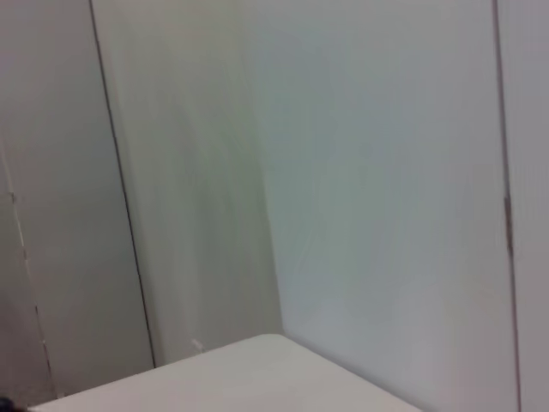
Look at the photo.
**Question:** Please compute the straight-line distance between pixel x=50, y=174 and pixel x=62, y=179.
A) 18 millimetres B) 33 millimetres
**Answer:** B)

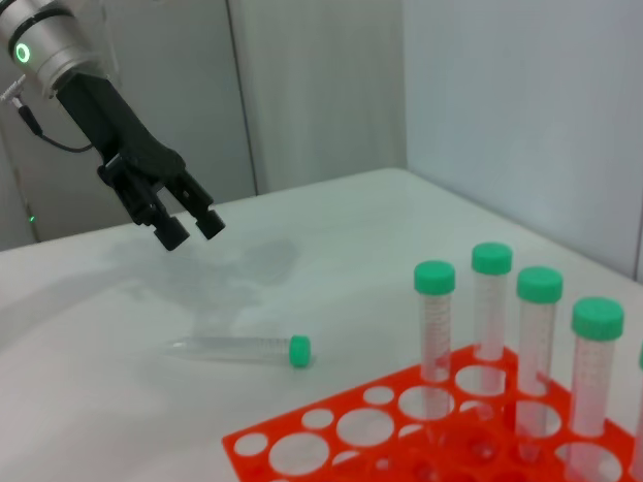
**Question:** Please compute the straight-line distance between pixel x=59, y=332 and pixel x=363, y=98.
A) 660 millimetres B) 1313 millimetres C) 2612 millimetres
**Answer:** A)

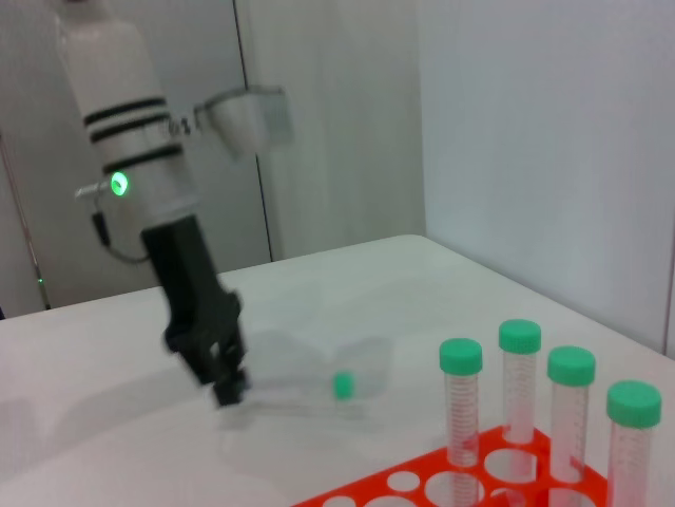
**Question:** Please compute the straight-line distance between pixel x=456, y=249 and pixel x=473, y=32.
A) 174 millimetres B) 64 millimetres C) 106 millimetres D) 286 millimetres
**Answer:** D)

